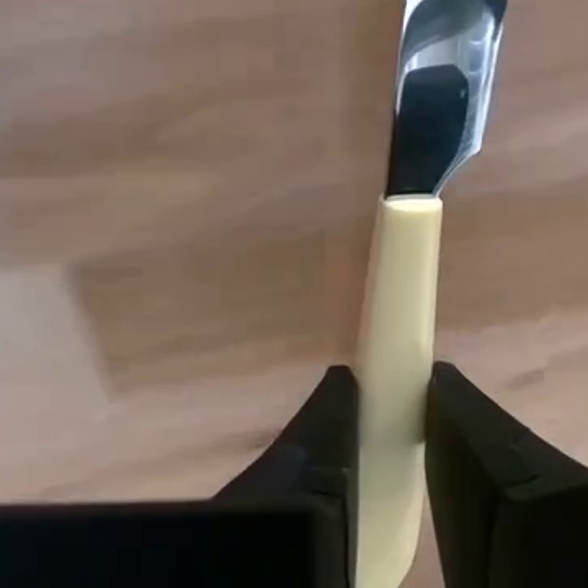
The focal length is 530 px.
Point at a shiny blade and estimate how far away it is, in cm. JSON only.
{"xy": [453, 26], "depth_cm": 9.0}
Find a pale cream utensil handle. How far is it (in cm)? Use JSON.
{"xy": [396, 342], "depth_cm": 10.1}
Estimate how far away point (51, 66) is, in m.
0.086
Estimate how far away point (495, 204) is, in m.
0.109
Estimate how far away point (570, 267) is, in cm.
12.0
